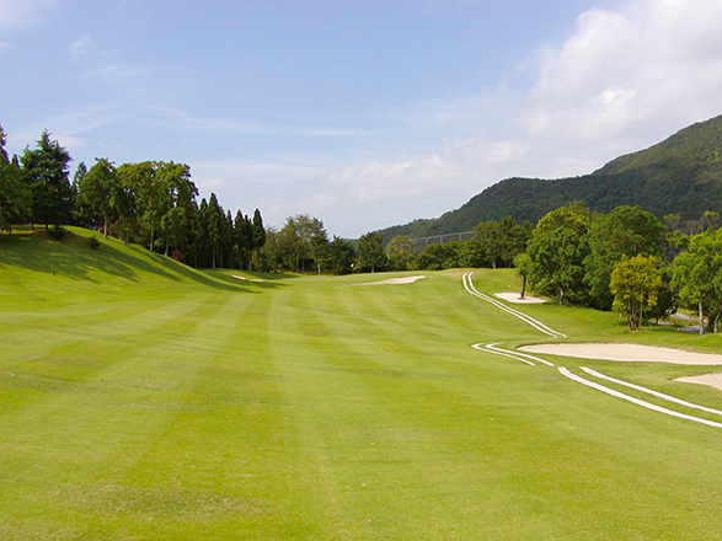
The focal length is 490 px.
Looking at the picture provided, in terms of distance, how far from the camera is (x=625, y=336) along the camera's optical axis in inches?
1272

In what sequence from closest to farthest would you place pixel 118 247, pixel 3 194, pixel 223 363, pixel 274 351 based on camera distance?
pixel 223 363 < pixel 274 351 < pixel 3 194 < pixel 118 247

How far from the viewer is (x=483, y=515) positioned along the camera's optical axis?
5.15m

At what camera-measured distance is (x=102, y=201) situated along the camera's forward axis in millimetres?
55163

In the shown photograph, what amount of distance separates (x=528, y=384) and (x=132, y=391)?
1019 centimetres

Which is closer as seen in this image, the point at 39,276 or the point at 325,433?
the point at 325,433

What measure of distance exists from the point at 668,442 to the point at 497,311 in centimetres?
4044

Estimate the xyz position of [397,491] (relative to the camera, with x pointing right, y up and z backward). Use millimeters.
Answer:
(426, -2570, -5716)

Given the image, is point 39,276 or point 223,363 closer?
point 223,363

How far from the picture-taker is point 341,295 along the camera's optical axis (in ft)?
173

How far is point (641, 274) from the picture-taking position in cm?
3970

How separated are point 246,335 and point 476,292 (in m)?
41.3

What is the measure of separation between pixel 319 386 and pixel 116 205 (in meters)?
52.5

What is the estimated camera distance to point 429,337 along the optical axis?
2888cm

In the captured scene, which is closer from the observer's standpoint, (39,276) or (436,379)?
(436,379)

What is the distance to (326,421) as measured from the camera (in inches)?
338

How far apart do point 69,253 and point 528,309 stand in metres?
44.8

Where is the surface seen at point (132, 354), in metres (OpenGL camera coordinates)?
(-6.28, -2.32, -13.40)

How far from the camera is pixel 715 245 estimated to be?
40122 millimetres

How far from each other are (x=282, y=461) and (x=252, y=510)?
1481 millimetres

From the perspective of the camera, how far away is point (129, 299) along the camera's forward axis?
36672 millimetres

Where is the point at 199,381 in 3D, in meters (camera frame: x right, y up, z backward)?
(-3.61, -2.49, -10.94)

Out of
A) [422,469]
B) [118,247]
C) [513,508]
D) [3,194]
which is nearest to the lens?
[513,508]
